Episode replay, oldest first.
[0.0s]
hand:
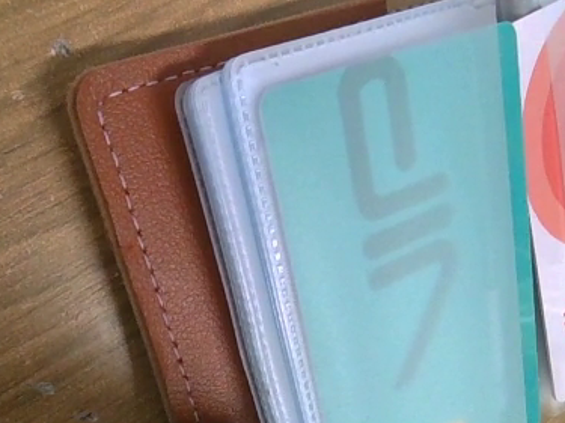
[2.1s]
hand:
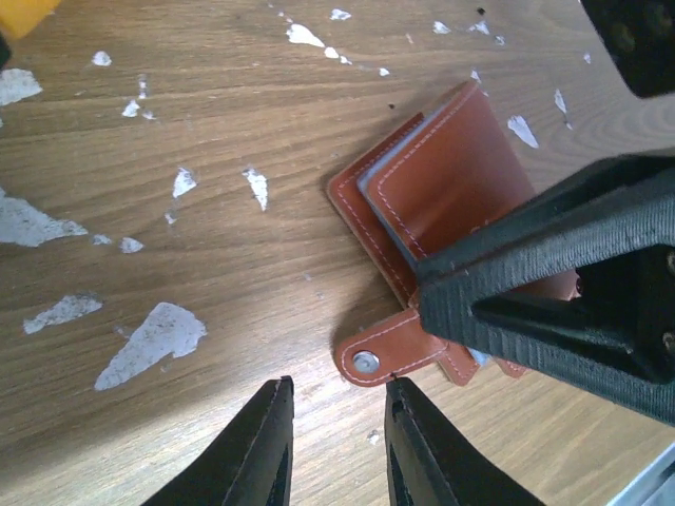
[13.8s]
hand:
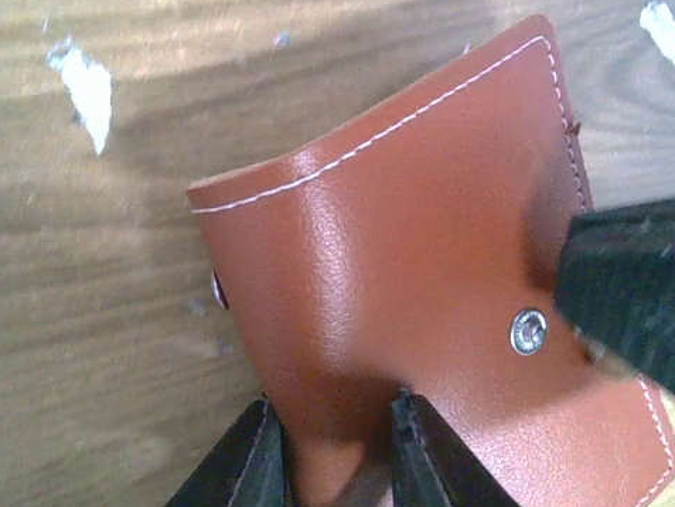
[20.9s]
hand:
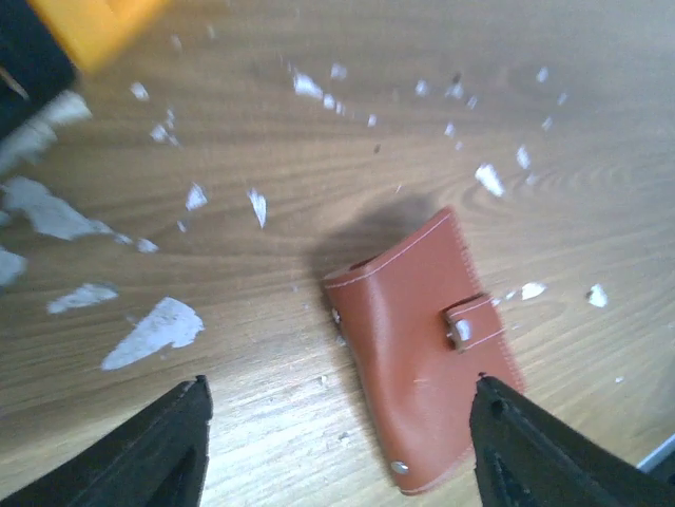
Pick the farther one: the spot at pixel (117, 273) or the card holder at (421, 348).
the card holder at (421, 348)
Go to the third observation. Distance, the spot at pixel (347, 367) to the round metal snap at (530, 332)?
3.8 cm
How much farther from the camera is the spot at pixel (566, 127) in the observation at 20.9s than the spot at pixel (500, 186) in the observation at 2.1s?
10.4 cm
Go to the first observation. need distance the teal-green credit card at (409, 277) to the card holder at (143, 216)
4.7 cm
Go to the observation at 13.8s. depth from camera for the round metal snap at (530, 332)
10.3 cm
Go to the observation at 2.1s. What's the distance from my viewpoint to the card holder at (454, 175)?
15.8 cm
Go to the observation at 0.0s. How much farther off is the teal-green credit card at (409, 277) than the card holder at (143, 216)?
2.1 cm
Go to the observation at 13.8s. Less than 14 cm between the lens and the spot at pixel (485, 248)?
yes
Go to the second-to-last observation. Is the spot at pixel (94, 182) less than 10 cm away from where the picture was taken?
yes
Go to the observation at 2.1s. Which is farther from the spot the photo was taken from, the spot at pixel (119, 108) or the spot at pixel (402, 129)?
the spot at pixel (402, 129)
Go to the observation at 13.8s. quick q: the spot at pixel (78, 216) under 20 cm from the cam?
yes
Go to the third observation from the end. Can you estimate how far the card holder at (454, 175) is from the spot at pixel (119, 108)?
11.7 cm
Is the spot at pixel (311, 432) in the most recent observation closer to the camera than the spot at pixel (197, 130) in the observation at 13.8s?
no
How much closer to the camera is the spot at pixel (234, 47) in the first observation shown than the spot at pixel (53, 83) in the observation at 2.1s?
2.7 cm
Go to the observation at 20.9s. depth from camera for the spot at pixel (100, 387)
13.6 cm
